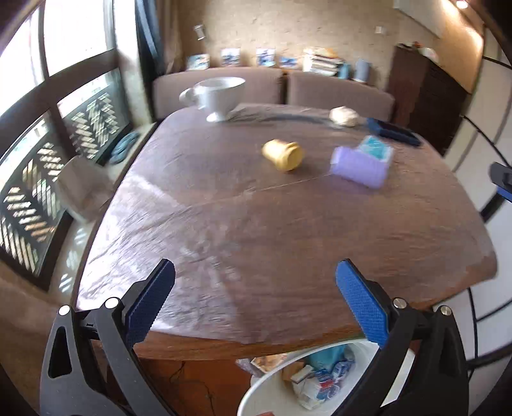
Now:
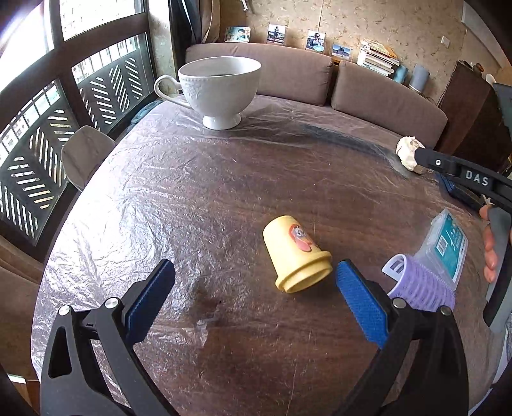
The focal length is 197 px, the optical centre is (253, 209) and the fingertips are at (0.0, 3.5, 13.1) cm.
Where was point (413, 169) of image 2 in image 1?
[346, 124]
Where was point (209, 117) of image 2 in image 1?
[215, 114]
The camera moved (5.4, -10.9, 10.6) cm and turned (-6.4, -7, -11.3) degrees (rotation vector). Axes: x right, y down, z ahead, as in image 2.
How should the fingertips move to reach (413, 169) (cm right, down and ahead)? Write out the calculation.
Same point in image 1: (346, 124)
Lens distortion: too large to triangulate
Estimated depth ≈ 18.1 cm
Right of the camera ≈ 19.8 cm
Down from the camera ≈ -5.0 cm
From the fingertips = (right, down, depth) − fingertips = (19.8, -5.0, 18.1) − (0.0, 3.5, 13.1) = (19.8, -8.5, 5.0) cm
Between the fingers? no
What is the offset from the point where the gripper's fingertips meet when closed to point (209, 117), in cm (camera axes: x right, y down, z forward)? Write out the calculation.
Same point in image 1: (215, 114)
Lens distortion: large, but it mostly cancels out here
With the camera's turn undone = (215, 114) rotated by (6.4, 7, 11.3) degrees = (260, 83)
Shift in x = 260 − 209 = 51 px
Pixels from centre = 260 − 253 = 7 px
Depth = (focal length × move right − pixels from centre × move ahead) / shift = (197 × 5.4 − 7 × 10.6) / 51 = (1063.8 − 74.2) / 51 = 989.6 / 51 = 19.4 cm
Right of the camera ≈ -4.9 cm
Down from the camera ≈ -10.0 cm
From the fingertips = (right, down, depth) − fingertips = (-4.9, -10.0, 19.4) − (0.0, 3.5, 13.1) = (-4.9, -13.5, 6.3) cm
Between the fingers? no
